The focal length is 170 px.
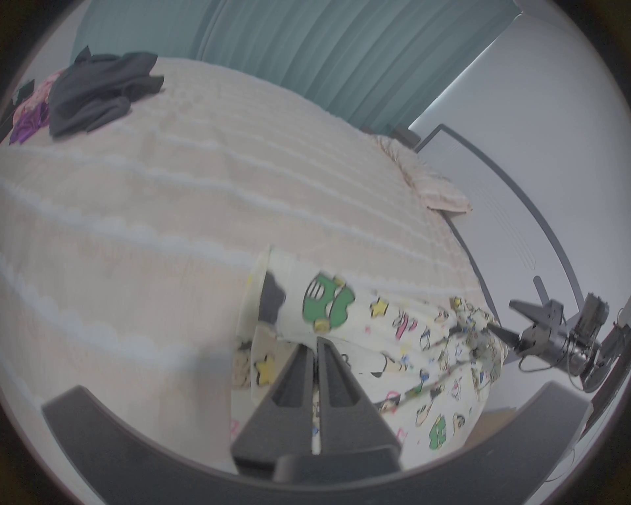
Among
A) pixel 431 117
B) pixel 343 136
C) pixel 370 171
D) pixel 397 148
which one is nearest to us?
pixel 370 171

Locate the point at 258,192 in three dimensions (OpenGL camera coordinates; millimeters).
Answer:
(-63, 68, -182)

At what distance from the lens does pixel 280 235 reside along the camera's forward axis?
0.168 metres

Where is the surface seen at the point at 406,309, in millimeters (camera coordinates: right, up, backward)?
(109, -66, -179)

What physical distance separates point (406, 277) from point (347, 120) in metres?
1.467

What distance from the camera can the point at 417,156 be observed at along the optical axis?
1001 millimetres

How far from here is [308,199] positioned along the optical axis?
0.735ft

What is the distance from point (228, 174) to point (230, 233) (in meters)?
0.085

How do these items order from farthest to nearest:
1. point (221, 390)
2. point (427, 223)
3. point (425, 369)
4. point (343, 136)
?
point (343, 136)
point (427, 223)
point (425, 369)
point (221, 390)

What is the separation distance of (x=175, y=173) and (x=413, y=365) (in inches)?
12.36

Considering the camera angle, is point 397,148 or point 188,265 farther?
point 397,148

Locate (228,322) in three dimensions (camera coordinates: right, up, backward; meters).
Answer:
(-0.059, -0.048, -0.105)

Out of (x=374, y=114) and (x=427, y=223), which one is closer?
(x=427, y=223)

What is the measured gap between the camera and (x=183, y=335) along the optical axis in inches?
3.34

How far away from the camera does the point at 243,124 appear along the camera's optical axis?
10.06 inches

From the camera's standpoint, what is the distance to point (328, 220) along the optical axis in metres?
0.222

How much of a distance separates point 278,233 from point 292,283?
65 mm

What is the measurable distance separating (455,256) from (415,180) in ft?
1.268

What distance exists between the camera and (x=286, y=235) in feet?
0.562

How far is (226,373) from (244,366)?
13 millimetres

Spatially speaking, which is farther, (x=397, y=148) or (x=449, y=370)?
(x=397, y=148)

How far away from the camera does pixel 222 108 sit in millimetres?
259

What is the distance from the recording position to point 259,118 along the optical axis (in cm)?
30.1
